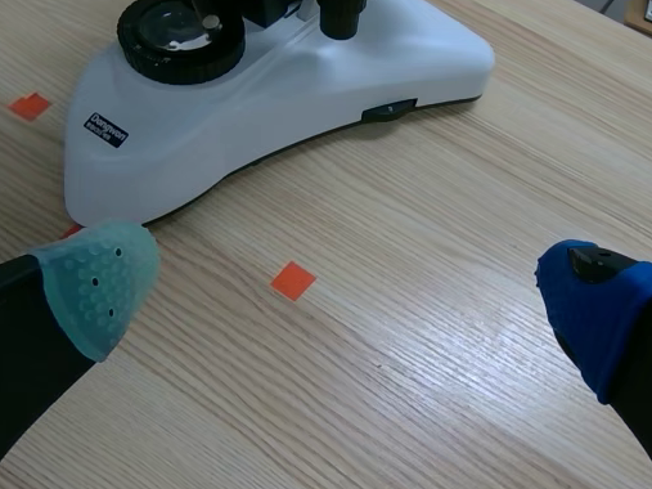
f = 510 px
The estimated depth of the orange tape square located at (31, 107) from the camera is 32.7 centimetres.
